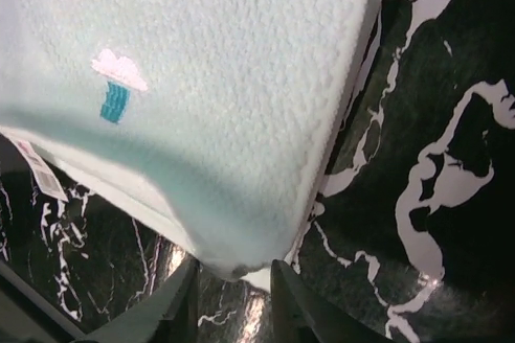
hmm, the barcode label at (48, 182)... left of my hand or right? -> Left
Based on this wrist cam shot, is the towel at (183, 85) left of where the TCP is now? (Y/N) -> Y
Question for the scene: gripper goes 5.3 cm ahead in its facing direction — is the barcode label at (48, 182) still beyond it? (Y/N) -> Y
